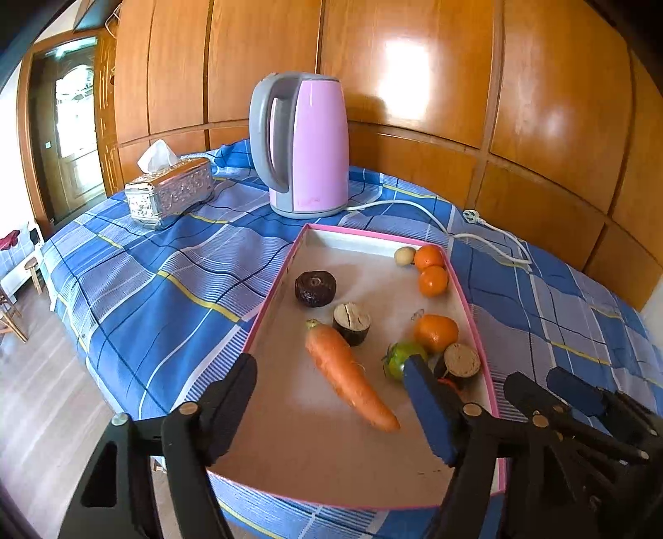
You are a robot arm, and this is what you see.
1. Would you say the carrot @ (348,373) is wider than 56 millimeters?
No
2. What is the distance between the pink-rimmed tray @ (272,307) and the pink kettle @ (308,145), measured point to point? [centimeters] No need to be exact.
About 26 centimeters
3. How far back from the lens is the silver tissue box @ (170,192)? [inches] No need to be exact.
About 15 inches
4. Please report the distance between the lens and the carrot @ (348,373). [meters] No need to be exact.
About 0.17 meters
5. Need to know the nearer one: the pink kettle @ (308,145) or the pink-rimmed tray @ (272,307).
The pink-rimmed tray
